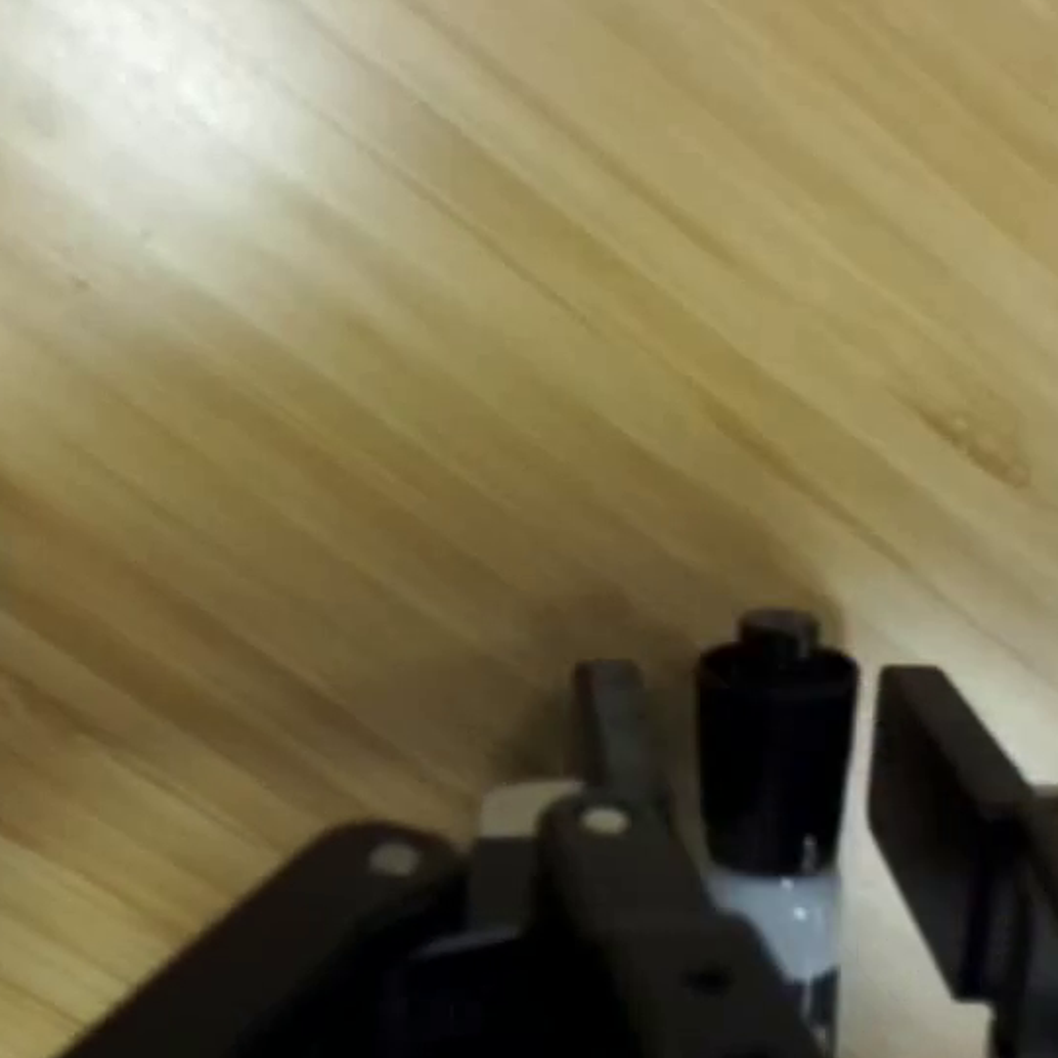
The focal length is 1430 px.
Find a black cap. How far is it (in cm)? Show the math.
Pixel: (777, 683)
Edges: (777, 609), (777, 875)
Size in pixels = 875 − 609 = 266 px
Real size ≈ 3.0 cm
Depth = focal length × real size / size in pixels = 1430 × 3.0 / 266 = 16.1 cm
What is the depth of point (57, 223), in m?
0.158
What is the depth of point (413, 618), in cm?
17.2
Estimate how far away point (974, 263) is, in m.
0.173
